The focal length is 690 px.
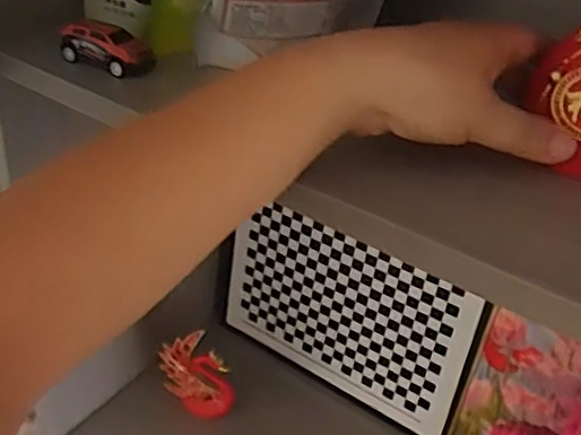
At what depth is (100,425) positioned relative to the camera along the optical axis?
746 mm

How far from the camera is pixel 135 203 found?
305 mm

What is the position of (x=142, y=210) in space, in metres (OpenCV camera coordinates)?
(-0.066, -0.003, 0.306)

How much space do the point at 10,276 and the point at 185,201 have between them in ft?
0.264

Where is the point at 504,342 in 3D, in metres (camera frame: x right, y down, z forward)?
(0.188, 0.110, 0.621)

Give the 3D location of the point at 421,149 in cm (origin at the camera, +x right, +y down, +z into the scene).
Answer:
(7.4, -3.9, 39.7)

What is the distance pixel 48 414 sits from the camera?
0.690 meters

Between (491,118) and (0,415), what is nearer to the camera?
(0,415)

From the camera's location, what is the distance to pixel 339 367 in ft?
2.526

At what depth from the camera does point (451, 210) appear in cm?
40.6

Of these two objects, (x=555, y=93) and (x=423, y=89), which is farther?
(x=555, y=93)

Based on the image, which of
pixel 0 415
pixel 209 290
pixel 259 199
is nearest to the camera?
pixel 0 415

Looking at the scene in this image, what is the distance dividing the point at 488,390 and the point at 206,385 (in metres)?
0.281

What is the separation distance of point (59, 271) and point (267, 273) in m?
0.493

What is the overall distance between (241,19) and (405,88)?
16.7 cm

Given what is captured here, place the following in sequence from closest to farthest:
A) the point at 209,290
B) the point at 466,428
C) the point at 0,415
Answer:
the point at 0,415
the point at 466,428
the point at 209,290

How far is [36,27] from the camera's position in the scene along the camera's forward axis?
485 millimetres

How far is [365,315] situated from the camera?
722mm

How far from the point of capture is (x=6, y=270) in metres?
0.286

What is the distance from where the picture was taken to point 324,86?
301mm

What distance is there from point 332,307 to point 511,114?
1.416 feet

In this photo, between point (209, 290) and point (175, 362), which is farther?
point (209, 290)
